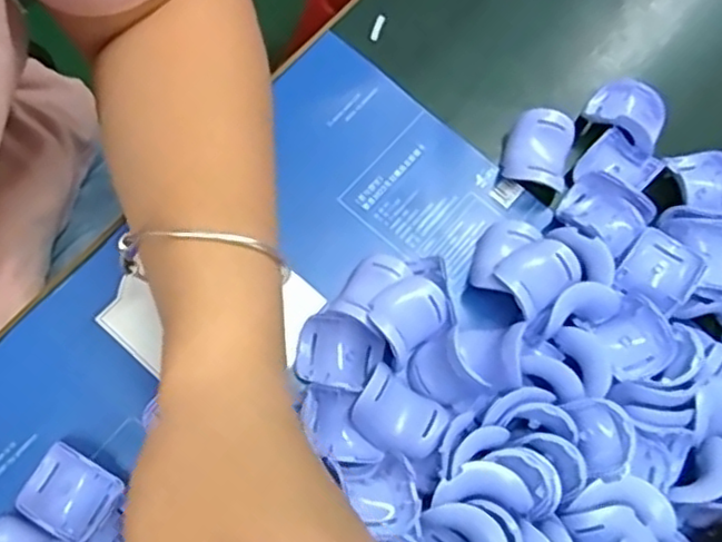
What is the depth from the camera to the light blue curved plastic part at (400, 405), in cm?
30.2
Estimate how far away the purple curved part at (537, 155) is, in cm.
34.5
